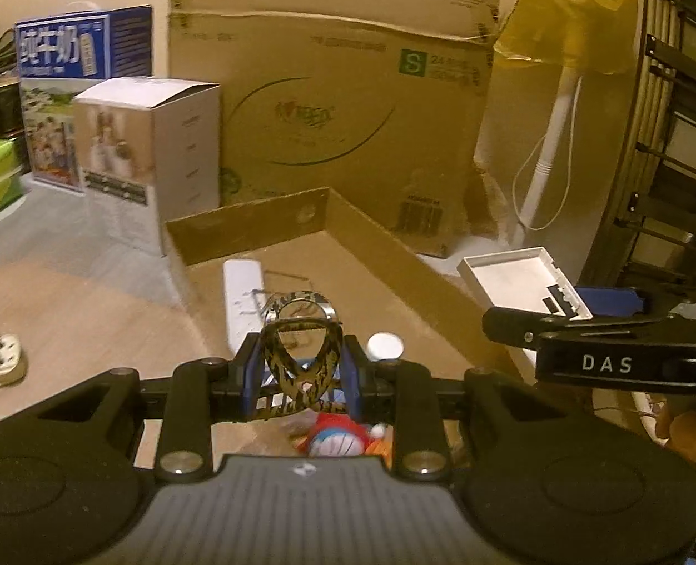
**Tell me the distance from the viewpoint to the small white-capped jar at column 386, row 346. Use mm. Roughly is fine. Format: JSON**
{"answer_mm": 351}

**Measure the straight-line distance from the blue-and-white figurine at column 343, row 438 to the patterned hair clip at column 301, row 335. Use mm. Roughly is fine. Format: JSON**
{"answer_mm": 146}

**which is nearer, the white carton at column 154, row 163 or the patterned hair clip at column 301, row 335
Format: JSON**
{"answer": "patterned hair clip"}

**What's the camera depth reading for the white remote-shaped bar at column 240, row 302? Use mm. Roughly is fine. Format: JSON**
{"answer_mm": 383}

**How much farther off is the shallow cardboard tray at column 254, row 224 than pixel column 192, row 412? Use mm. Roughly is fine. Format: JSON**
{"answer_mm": 383}

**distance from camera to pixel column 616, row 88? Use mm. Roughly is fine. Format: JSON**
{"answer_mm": 831}

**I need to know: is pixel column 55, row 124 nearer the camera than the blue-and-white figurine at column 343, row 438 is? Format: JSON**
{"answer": false}

